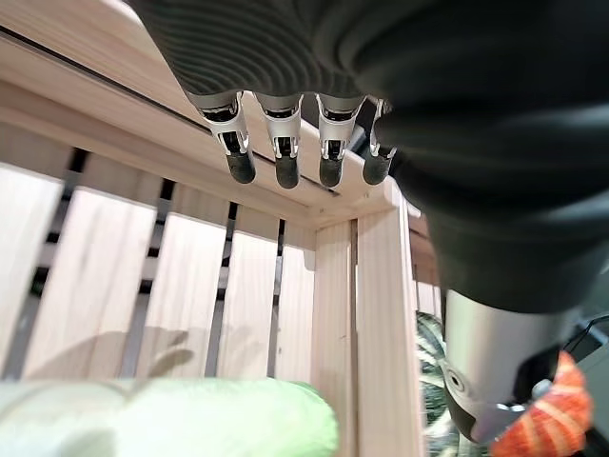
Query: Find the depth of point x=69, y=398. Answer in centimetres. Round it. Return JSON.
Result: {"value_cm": 20}
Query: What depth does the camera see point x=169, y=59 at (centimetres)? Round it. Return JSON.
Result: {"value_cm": 8}
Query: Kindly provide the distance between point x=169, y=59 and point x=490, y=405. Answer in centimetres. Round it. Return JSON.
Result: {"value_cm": 15}
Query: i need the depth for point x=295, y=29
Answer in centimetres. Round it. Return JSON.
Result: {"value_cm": 6}
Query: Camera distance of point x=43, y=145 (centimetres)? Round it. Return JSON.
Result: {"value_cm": 26}
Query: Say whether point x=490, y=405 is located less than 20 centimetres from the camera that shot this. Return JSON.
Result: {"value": true}
